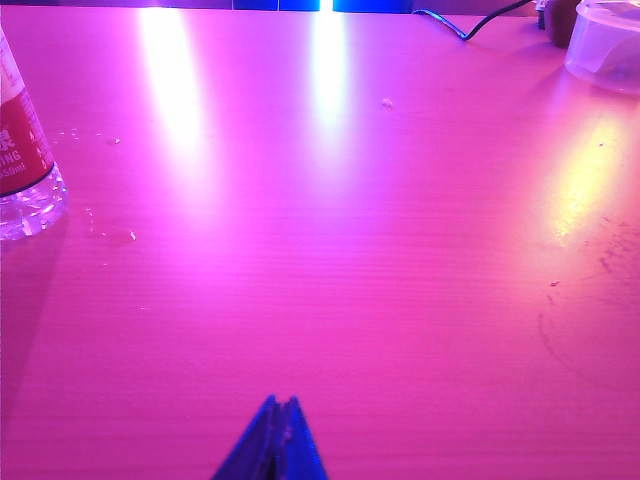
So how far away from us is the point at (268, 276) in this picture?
Its depth is about 28.2 centimetres.
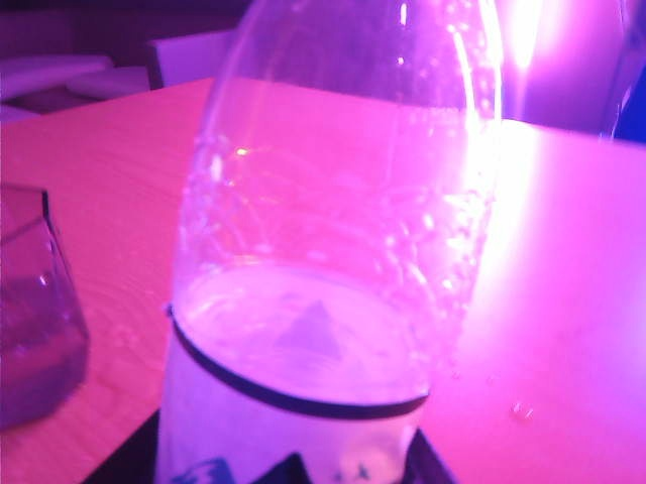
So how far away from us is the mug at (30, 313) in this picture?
Its depth is about 20.3 centimetres.
